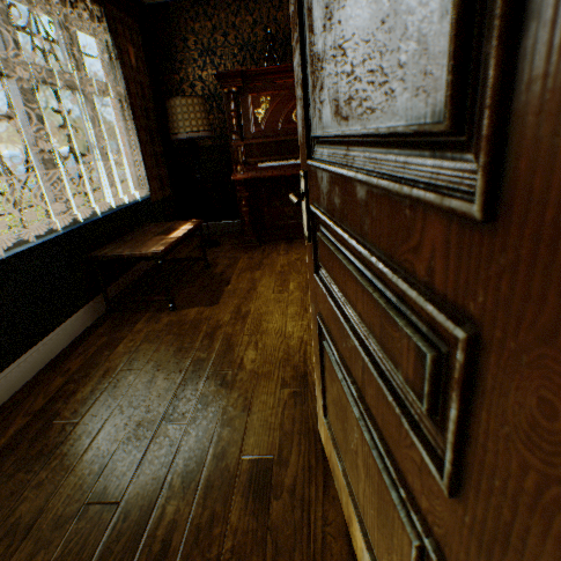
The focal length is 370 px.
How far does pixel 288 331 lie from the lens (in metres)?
2.69

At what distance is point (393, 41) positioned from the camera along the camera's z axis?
0.48m

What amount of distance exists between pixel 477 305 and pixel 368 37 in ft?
1.41

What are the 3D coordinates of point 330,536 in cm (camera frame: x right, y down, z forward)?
(18, 91, 127)

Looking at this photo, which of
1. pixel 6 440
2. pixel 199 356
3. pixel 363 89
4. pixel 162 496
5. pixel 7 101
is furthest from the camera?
pixel 7 101

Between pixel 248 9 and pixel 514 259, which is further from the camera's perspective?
pixel 248 9

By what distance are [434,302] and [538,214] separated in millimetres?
190

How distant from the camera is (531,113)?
0.28 metres

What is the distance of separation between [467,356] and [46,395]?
99.8 inches

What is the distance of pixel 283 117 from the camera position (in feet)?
14.8

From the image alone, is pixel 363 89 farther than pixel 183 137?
No

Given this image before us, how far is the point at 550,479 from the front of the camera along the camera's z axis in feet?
0.99

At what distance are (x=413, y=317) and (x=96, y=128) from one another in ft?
13.2

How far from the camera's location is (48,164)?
2.97m

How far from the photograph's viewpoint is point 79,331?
2964 millimetres

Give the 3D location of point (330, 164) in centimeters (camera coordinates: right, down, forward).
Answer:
(12, -27, 90)

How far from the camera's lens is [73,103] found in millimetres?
57865

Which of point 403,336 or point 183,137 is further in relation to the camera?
point 183,137

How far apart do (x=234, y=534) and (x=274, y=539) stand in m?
0.15

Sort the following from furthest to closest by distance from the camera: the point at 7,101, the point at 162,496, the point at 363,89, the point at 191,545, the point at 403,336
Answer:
the point at 7,101 > the point at 162,496 > the point at 191,545 > the point at 363,89 > the point at 403,336

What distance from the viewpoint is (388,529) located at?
0.76 m

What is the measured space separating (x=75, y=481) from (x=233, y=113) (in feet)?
13.4

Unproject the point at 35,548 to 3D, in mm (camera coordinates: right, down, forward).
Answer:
(-909, 997, 1325)
